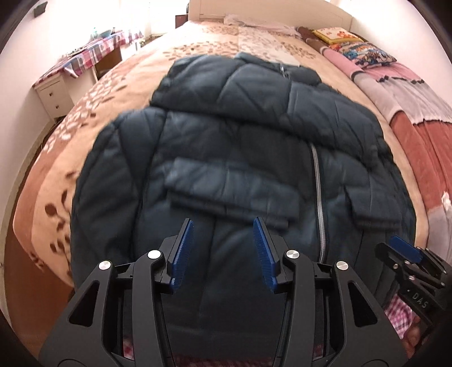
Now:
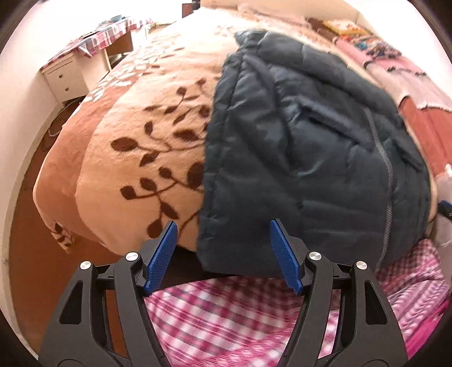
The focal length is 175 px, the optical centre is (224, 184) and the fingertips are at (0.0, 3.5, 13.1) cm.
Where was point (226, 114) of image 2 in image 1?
[74, 213]
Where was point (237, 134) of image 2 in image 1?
[82, 230]
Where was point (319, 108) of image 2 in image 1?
[197, 179]
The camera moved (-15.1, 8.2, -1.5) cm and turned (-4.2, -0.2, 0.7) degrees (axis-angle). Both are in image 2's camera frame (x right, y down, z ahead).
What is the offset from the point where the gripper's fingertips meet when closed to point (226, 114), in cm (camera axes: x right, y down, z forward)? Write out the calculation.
Same point in image 1: (74, 213)
Lens distortion: too large to triangulate
Depth ≈ 14.7 cm
Right of the camera ≈ 0.2 cm
Down from the camera ≈ -6.2 cm
From the fingertips = (right, down, depth) − fingertips = (0.2, -6.2, 14.7) − (0.0, 3.5, 13.1) = (0.2, -9.7, 1.6) cm
Between the fingers? no
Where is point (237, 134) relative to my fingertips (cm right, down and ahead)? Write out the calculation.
Same point in image 1: (82, 230)
Lens distortion: too large to triangulate
Depth ≈ 14.4 cm
Right of the camera ≈ 1.2 cm
Down from the camera ≈ -4.3 cm
From the fingertips = (right, down, depth) − fingertips = (1.2, -4.3, 14.4) − (0.0, 3.5, 13.1) = (1.2, -7.8, 1.3) cm
Between the fingers? no
